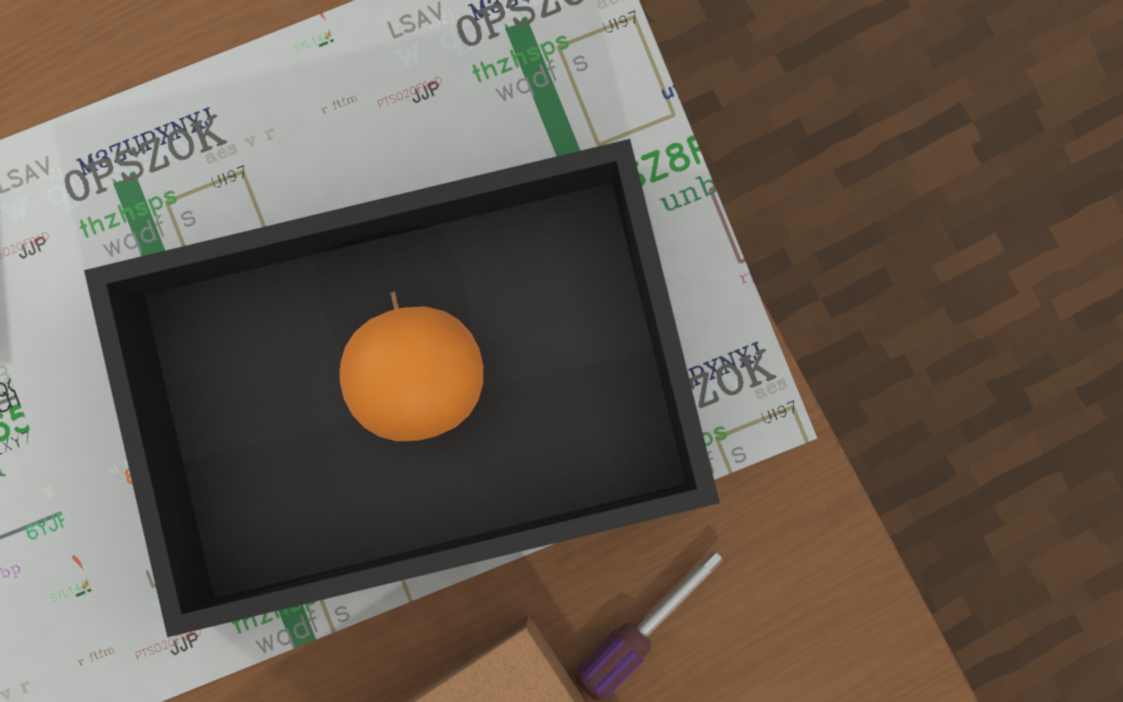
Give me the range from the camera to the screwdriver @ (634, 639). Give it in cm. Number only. 82
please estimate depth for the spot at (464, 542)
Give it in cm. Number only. 80
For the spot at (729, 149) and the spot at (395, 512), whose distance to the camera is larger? spot at (729, 149)
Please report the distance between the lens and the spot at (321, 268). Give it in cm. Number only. 85
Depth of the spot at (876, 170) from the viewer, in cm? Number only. 172
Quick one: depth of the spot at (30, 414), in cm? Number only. 85
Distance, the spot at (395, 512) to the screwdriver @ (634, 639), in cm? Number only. 16
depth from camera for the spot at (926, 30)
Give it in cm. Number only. 173
